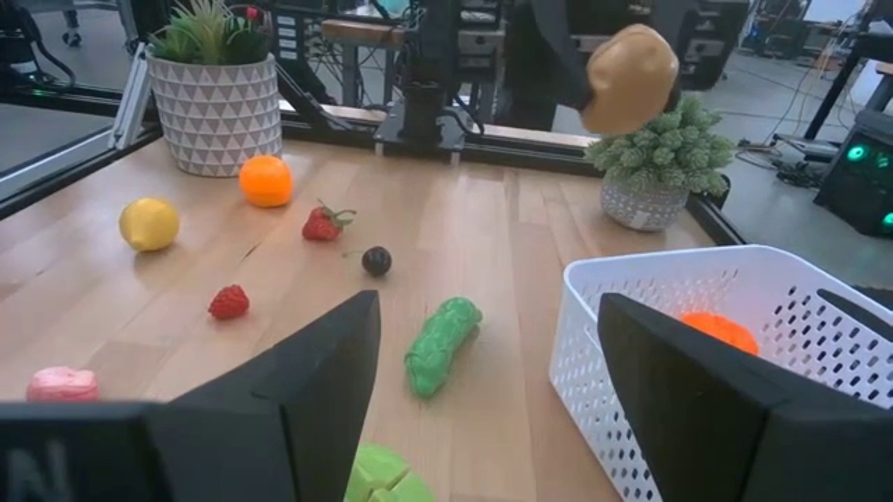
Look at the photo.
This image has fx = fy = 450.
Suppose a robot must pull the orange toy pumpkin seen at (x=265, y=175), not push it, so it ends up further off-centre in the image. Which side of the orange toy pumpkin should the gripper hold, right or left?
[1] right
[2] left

2

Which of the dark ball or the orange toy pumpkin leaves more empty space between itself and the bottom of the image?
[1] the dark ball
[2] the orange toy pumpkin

2

